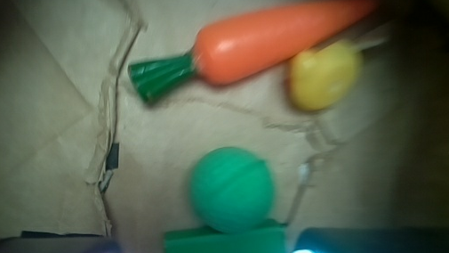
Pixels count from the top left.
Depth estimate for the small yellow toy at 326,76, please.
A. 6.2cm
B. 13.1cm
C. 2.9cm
B
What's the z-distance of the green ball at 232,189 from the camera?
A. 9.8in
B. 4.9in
B
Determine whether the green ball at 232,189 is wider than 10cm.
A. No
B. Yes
A
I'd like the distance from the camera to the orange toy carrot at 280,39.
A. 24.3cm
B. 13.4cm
B
